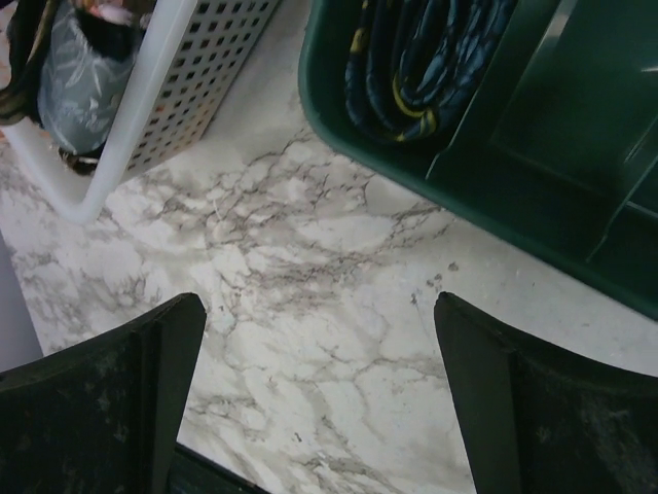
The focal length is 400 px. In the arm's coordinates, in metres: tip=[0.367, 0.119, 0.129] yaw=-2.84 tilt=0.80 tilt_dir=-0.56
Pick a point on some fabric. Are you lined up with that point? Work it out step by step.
Fabric: pixel (422, 54)
Spot straight below the gripper: (430, 235)
Gap right in the image ≈ 0.013 m
Gap up in the image ≈ 0.090 m
Image right, in the arm's axes = (cos(yaw), sin(yaw)) = (cos(-2.84), sin(-2.84)) = (-0.955, -0.297)
Image up, in the arm's axes = (-sin(yaw), cos(yaw)) = (0.297, -0.955)
Move = gap right * image right + gap up * image up = 0.013 * (-0.955, -0.297) + 0.090 * (0.297, -0.955) = (0.014, -0.090) m
Target = tip + move = (0.367, 0.119) + (0.014, -0.090) = (0.381, 0.029) m
Length of the move = sqrt(0.014^2 + (-0.090)^2) = 0.091 m
Lined up (within 0.02 m)? 0.091 >= 0.02, so no
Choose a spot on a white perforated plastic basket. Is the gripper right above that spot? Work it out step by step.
White perforated plastic basket: pixel (197, 45)
Spot straight below the gripper: (430, 235)
Gap right in the image ≈ -0.101 m
Gap up in the image ≈ 0.104 m
Image right, in the arm's axes = (cos(yaw), sin(yaw)) = (cos(-2.84), sin(-2.84)) = (-0.955, -0.297)
Image up, in the arm's axes = (-sin(yaw), cos(yaw)) = (0.297, -0.955)
Move = gap right * image right + gap up * image up = -0.101 * (-0.955, -0.297) + 0.104 * (0.297, -0.955) = (0.127, -0.069) m
Target = tip + move = (0.367, 0.119) + (0.127, -0.069) = (0.494, 0.050) m
Length of the move = sqrt(0.127^2 + (-0.069)^2) = 0.145 m
Lined up (within 0.02 m)? 0.145 >= 0.02, so no
